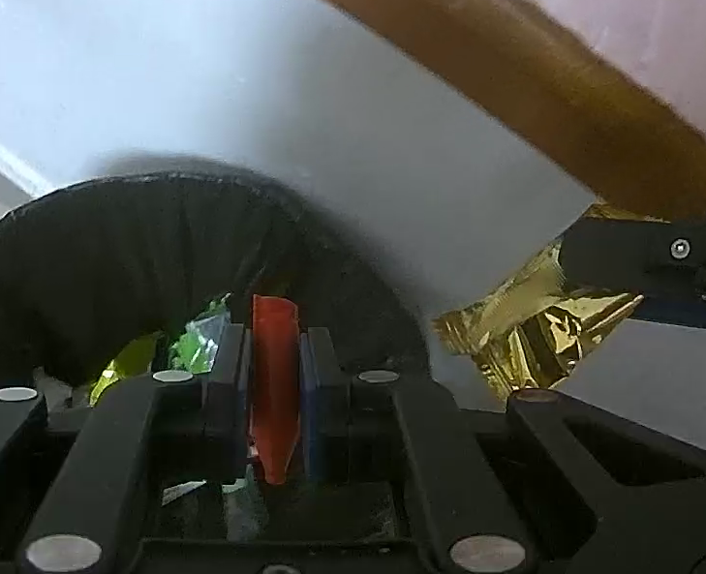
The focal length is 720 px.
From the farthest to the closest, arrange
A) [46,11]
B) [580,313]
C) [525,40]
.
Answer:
1. [46,11]
2. [525,40]
3. [580,313]

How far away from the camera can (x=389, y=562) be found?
6.6cm

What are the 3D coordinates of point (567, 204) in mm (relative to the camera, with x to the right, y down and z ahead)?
(112, -40, 363)

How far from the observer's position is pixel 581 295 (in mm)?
200

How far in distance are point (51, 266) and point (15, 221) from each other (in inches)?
2.46

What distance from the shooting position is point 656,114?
24.4 centimetres

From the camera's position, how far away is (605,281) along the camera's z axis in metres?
0.190

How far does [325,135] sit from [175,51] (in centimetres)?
10.6

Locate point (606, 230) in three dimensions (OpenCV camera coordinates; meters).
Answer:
(0.069, -0.013, 0.187)

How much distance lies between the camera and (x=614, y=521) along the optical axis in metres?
0.068

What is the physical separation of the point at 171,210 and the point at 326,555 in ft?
1.394

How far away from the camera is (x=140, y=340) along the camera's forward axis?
554 mm

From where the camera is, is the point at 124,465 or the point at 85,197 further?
the point at 85,197

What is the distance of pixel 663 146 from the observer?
25.0 cm

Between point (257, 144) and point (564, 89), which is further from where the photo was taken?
point (257, 144)

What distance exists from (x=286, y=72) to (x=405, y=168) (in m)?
0.086

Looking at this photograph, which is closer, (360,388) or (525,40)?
(360,388)

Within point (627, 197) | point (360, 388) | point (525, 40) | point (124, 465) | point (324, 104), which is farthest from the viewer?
point (324, 104)

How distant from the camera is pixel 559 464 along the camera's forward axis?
8.1cm

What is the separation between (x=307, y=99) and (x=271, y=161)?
0.281 feet

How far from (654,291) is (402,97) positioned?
0.208 m

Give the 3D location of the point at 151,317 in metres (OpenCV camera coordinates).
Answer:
(-0.155, 0.026, 0.549)

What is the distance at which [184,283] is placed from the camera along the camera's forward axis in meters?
0.527
